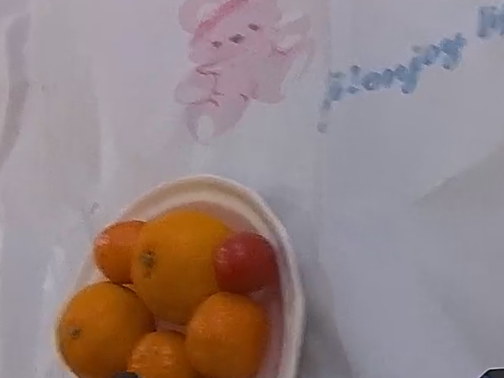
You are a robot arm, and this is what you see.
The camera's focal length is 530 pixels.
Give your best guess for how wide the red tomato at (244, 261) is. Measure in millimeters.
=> 30 mm or so.
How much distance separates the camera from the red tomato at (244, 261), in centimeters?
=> The red tomato at (244, 261) sits about 25 cm away.
